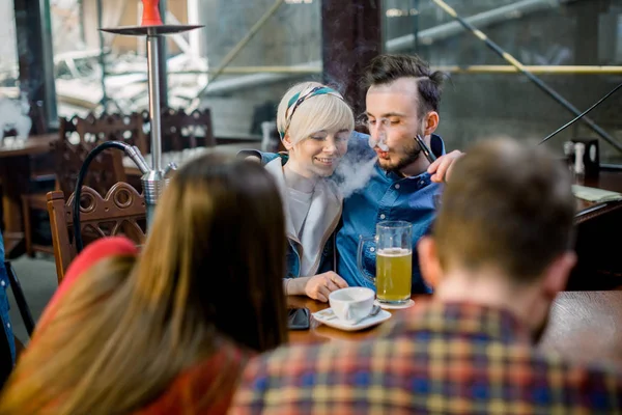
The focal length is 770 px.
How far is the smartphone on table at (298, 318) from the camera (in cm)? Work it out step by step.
Endpoints: (287, 319), (310, 319)
Actual size ~ 5.2 cm
Size in pixels = 310 - 287 = 23 px
Distance from the camera = focal length * actual size / size in pixels = 770 * 5.2 / 23 = 174.1 cm
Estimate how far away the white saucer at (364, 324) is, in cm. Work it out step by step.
Endpoints: (311, 315), (389, 318)
Actual size ~ 18.0 cm
Size in pixels = sqrt((389 - 311)**2 + (318 - 315)**2) = 78 px
Distance from the camera = focal length * actual size / size in pixels = 770 * 18.0 / 78 = 177.7 cm
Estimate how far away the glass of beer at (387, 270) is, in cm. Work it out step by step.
Endpoints: (384, 220), (384, 308)
Actual size ~ 21.6 cm
Size in pixels = 308 - 220 = 88 px
Distance from the camera = focal length * actual size / size in pixels = 770 * 21.6 / 88 = 189.0 cm
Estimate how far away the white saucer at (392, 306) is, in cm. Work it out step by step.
Endpoints: (374, 304), (414, 304)
Actual size ~ 9.9 cm
Size in pixels = 414 - 374 = 40 px
Distance from the camera = focal length * actual size / size in pixels = 770 * 9.9 / 40 = 190.6 cm
